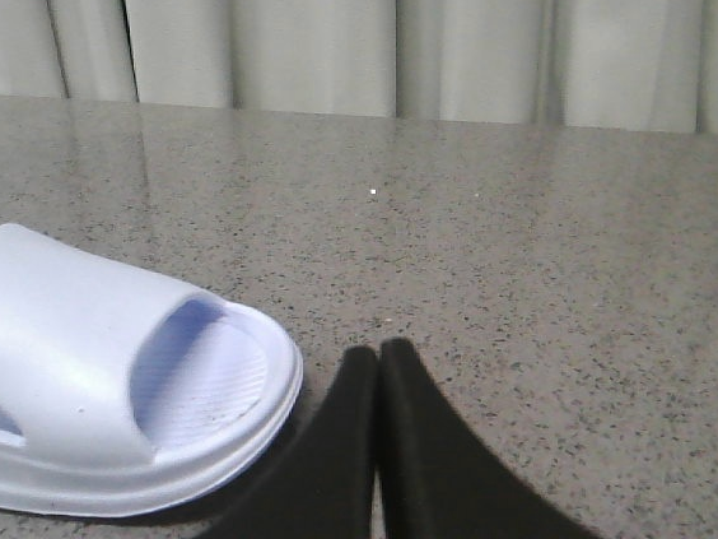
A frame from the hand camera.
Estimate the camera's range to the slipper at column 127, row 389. around 18.5 cm
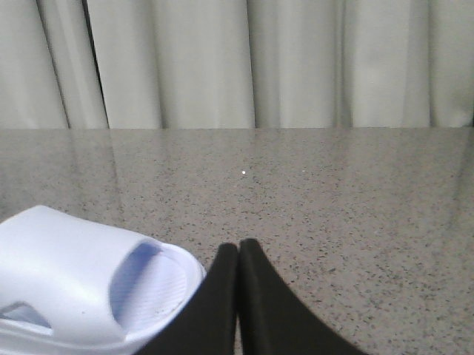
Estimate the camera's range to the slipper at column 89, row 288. around 19.2 cm
